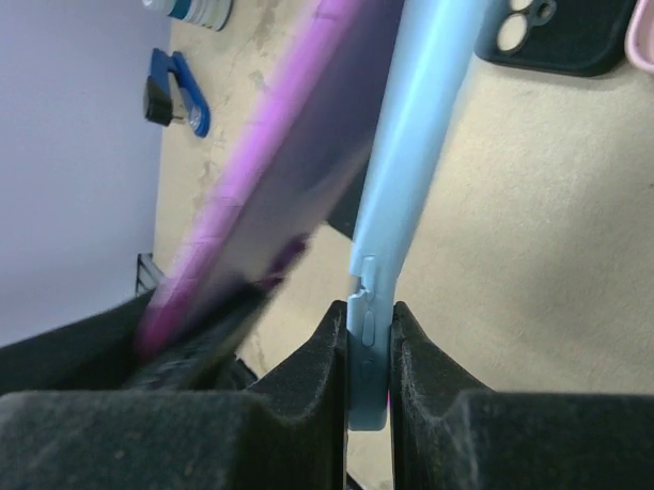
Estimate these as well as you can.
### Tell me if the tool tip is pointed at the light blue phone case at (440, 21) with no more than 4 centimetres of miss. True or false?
false

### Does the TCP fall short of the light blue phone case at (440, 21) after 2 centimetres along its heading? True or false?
false

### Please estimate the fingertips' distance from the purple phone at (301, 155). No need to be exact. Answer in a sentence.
Distance from the claw tips to the purple phone at (301, 155) is estimated at 6 centimetres.

